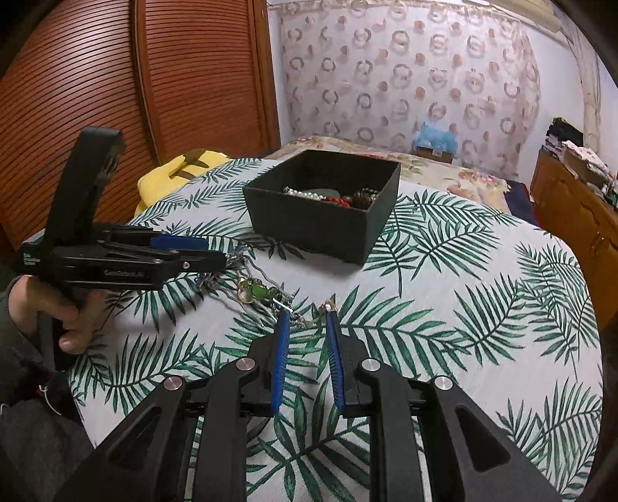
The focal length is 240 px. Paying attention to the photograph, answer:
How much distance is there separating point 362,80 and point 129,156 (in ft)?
6.09

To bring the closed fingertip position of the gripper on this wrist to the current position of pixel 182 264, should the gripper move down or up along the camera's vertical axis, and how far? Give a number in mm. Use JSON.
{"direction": "up", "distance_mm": 34}

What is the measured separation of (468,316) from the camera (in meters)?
0.16

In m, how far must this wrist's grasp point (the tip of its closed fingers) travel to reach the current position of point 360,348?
0.04

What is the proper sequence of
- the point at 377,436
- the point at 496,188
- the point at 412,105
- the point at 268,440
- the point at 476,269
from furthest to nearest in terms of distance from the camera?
the point at 412,105 → the point at 496,188 → the point at 476,269 → the point at 268,440 → the point at 377,436

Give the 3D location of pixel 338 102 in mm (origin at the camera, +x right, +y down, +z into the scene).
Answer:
(281, -1428, 1796)

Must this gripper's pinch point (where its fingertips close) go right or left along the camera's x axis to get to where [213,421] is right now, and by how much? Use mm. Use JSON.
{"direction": "left", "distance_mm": 27}

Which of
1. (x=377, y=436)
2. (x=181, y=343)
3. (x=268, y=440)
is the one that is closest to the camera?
(x=377, y=436)

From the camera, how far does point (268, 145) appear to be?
136.2 cm

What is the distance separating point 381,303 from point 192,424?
0.504 feet

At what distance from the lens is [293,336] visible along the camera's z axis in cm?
16.4

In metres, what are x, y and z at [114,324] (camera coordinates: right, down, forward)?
(-0.194, 0.064, 0.174)

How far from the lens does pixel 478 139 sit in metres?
1.40

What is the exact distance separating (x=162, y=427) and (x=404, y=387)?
0.07 meters

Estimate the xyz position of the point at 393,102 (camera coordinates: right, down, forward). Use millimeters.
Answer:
(724, -1341, 1593)

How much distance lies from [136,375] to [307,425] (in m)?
0.14

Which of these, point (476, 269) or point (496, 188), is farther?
point (496, 188)

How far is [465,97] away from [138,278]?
2.22 metres

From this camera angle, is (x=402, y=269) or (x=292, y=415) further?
(x=402, y=269)

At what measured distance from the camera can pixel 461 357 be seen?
13.3cm

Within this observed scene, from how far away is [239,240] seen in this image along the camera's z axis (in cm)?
25.4

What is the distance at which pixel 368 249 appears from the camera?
20.6 cm

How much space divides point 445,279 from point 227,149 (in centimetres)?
120.3

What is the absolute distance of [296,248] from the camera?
234 mm

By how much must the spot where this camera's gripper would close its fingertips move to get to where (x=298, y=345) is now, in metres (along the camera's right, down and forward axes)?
(-0.007, 0.023, 0.029)

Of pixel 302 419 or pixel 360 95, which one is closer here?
pixel 302 419

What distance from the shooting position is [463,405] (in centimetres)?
5.2
